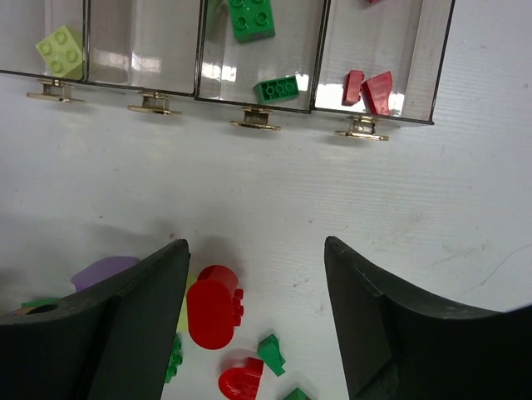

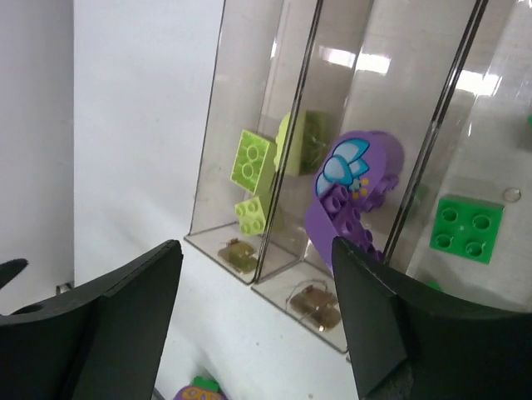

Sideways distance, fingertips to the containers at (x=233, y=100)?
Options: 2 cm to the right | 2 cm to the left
2 cm to the left
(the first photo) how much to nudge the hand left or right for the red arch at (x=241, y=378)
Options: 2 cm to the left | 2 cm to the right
2 cm to the left
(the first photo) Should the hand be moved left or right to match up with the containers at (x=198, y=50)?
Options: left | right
left
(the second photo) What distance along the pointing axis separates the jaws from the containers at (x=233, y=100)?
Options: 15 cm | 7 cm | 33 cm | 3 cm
15 cm
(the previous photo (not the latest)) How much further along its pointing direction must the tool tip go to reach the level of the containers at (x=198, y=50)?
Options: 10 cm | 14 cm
14 cm
